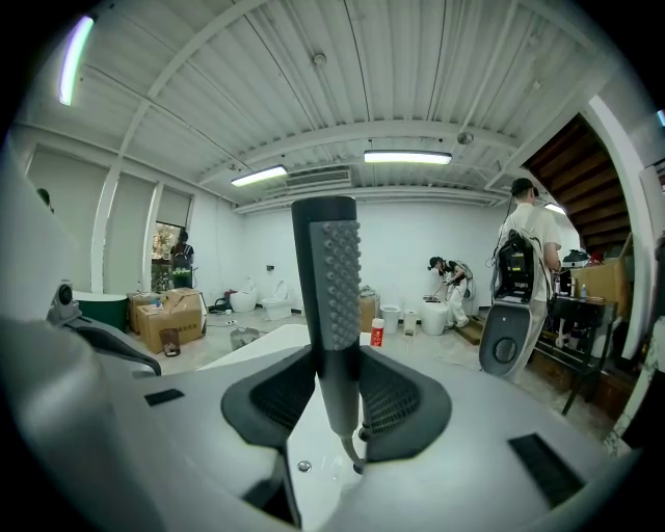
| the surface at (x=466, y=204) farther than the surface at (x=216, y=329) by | 0.63 m |
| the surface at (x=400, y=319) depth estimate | 3.66 m |
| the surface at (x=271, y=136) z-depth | 2.51 m |
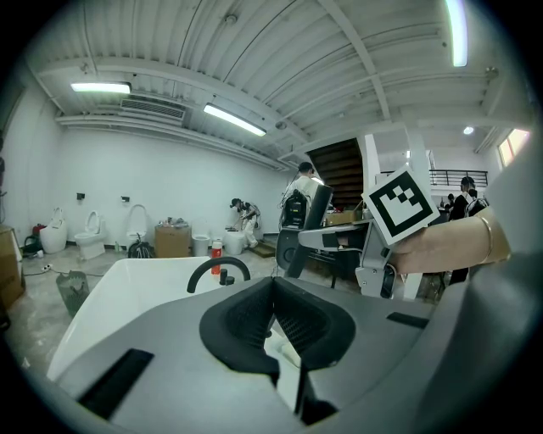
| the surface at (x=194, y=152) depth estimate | 3.44 m |
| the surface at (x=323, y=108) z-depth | 2.51 m |
